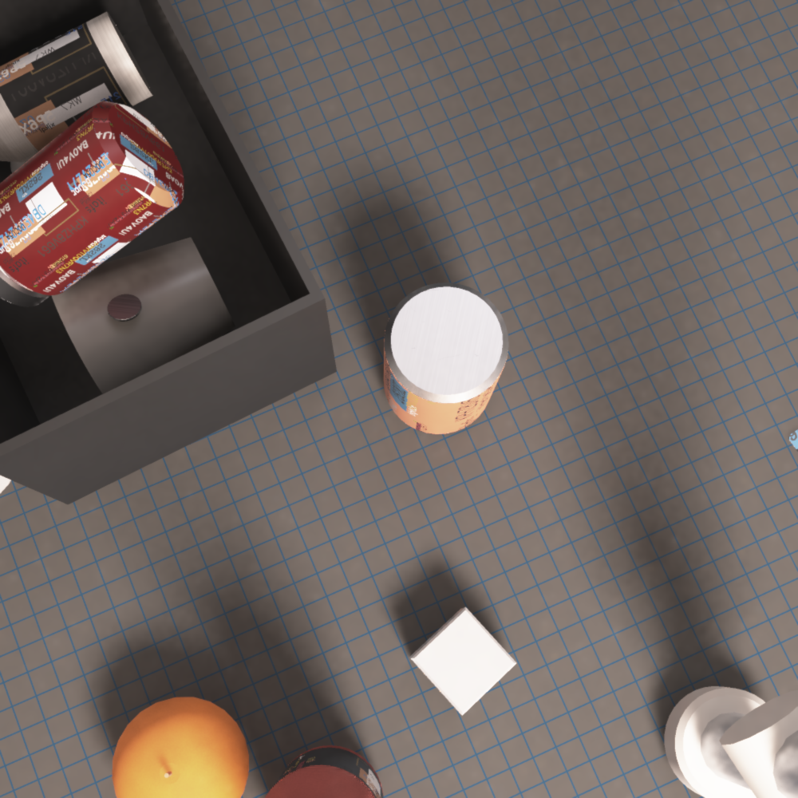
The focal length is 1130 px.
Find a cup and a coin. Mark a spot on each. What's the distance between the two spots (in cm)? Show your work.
Cup: pixel (161, 321), depth ≈ 69.7 cm
Coin: pixel (124, 307), depth ≈ 68.4 cm
Offset in the image plane ≈ 2.1 cm
Depth offset = 69.7 - 68.4 = 1.3 cm
Straight-line distance = √(offset in the image plane² + depth offset²) = √(2.1² + 1.3²) = 2.5 cm
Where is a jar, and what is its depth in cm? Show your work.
Position in the image: (83, 201)
Edge pixels: (35, 155), (111, 255)
Span in the image = √((111 - 35)² + (255 - 155)²) = 126 px
Actual span ≈ 6.8 cm
Depth = focal length · actual span / span in the image = 1130 · 6.8 / 126 = 61.0 cm
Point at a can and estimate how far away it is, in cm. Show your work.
Position in the image: (443, 357)
Edge pixels: (384, 358), (506, 358)
Span in the image = 506 - 384 = 122 px
Actual span ≈ 7.2 cm
Depth = focal length · actual span / span in the image = 1130 · 7.2 / 122 = 66.7 cm
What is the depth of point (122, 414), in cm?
62.5
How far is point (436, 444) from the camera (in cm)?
76.6
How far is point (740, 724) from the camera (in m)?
0.608
